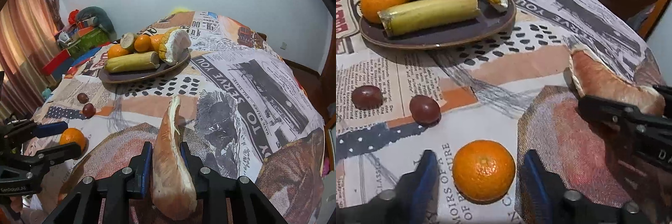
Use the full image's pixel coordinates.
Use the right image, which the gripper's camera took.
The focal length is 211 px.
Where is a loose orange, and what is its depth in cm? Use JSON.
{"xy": [483, 170], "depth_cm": 10.7}
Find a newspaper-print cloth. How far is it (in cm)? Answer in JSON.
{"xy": [372, 73], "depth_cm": 18.0}
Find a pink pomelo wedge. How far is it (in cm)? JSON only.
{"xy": [611, 83], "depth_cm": 15.3}
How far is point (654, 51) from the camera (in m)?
0.982
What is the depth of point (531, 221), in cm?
11.4
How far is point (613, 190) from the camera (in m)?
0.124
